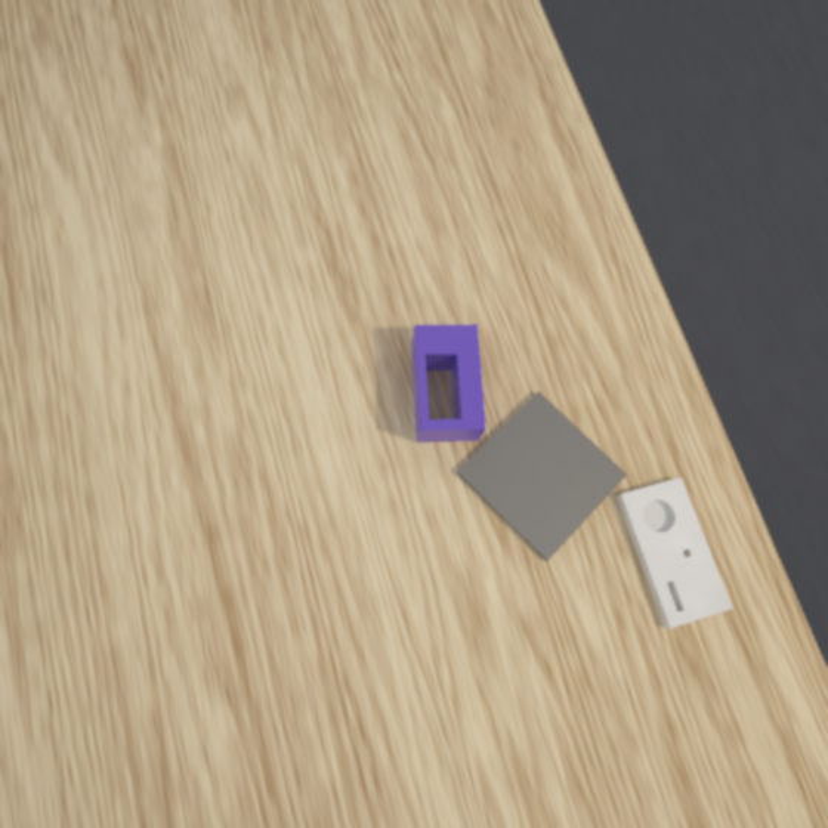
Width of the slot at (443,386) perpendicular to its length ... 24 millimeters
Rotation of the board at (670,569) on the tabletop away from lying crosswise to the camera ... 74 deg
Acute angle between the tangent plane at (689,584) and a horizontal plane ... 0 deg
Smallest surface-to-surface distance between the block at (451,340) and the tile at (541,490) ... 6 millimeters
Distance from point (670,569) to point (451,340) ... 233 millimeters
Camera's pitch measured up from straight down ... 17 deg
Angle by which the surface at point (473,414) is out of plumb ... 90 deg
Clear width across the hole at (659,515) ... 25 millimeters
